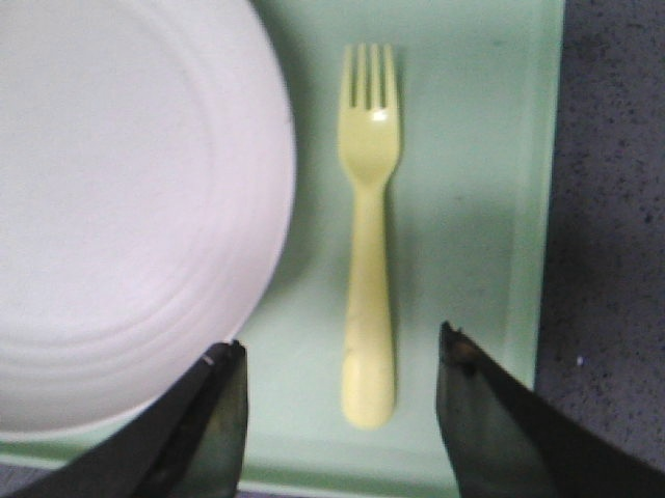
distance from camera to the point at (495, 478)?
Roughly 0.081 metres.
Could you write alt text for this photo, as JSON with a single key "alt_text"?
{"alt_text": "A yellow fork and a pale, round plate in a light green tray on a dark speckled surface, with two black gripper fingers at the bottom of the view."}
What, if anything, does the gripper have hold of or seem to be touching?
It isn't holding anything
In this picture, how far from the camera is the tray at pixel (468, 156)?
Depth: 0.211 metres.
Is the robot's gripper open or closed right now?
Open
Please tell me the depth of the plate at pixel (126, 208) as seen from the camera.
Looks like 0.217 metres.
